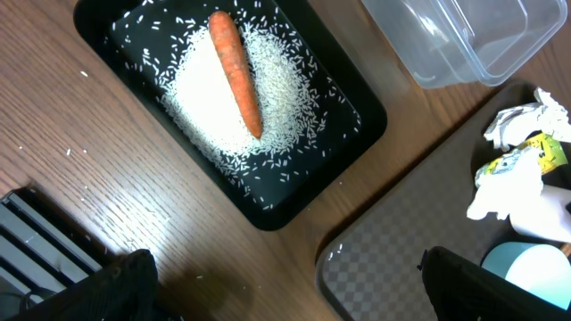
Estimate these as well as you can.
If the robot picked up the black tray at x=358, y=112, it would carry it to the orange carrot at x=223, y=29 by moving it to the left in the frame.
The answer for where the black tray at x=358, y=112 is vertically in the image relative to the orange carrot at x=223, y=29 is down.
